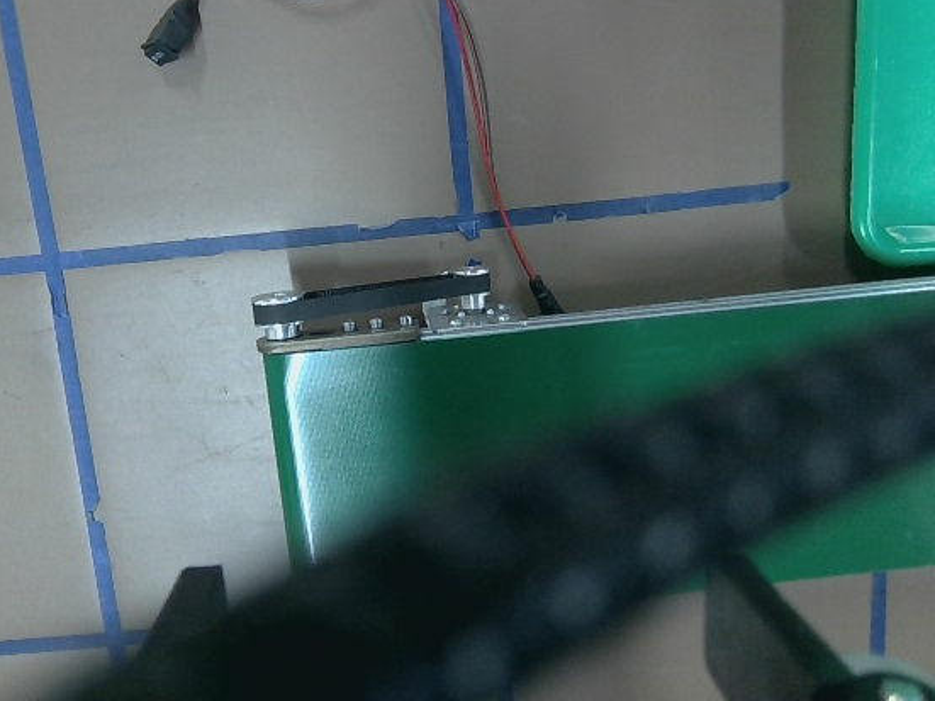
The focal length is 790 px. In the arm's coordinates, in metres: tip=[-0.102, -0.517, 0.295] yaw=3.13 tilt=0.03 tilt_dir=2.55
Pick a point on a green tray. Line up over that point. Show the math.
Green tray: pixel (895, 48)
Spot straight below the gripper: (414, 353)
Error right in the image ≈ 0.271 m
Error up in the image ≈ 0.151 m
Image right, in the arm's axes = (cos(yaw), sin(yaw)) = (cos(3.13), sin(3.13)) = (-1.000, 0.012)
Image up, in the arm's axes = (-sin(yaw), cos(yaw)) = (-0.012, -1.000)
Move = error right * image right + error up * image up = 0.271 * (-1.000, 0.012) + 0.151 * (-0.012, -1.000) = (-0.273, -0.148) m
Target = tip + move = (-0.102, -0.517) + (-0.273, -0.148) = (-0.375, -0.665) m
Length of the move = sqrt((-0.273)^2 + (-0.148)^2) = 0.311 m
Already lined up (within 0.02 m)? 0.311 >= 0.02, so no
